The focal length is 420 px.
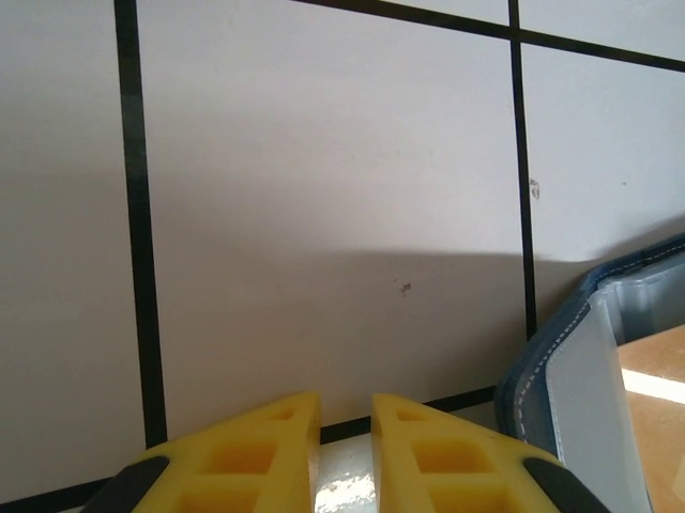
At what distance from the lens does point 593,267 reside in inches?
5.13

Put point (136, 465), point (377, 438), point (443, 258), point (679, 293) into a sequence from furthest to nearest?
point (679, 293)
point (443, 258)
point (377, 438)
point (136, 465)

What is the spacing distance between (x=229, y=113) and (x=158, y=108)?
0.045ft

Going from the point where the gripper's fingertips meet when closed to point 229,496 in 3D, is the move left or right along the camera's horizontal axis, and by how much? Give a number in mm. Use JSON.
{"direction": "left", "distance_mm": 17}

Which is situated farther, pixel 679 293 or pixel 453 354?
pixel 679 293

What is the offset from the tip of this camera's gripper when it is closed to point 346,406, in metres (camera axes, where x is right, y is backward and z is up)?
(0.000, -0.004, 0.000)

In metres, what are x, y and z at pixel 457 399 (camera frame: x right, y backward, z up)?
(0.031, -0.110, -0.037)

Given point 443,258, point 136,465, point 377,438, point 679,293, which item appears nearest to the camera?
point 136,465

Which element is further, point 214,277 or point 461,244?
point 461,244

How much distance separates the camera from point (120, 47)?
80mm

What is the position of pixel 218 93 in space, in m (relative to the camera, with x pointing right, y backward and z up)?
(-0.025, -0.087, 0.034)

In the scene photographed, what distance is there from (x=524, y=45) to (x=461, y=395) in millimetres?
101

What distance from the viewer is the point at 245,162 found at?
8.9 centimetres

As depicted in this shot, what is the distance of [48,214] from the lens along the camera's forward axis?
0.246ft

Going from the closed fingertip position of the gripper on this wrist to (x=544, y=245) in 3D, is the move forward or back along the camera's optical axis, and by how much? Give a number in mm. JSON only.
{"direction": "forward", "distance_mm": 29}

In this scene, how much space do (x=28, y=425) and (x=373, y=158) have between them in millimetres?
87

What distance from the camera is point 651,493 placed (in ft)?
0.408

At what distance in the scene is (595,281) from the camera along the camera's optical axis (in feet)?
0.410

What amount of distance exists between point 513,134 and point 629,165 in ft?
0.169

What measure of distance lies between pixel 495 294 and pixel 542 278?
1.8cm

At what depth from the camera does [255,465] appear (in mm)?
73

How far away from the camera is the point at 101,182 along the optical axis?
0.078 meters

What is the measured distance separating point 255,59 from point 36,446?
0.280ft

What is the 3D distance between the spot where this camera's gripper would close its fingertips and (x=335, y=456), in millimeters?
12

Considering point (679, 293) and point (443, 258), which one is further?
point (679, 293)

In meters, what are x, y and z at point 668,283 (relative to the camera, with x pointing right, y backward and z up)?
(0.104, -0.133, -0.008)

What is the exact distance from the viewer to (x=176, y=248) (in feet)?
0.274
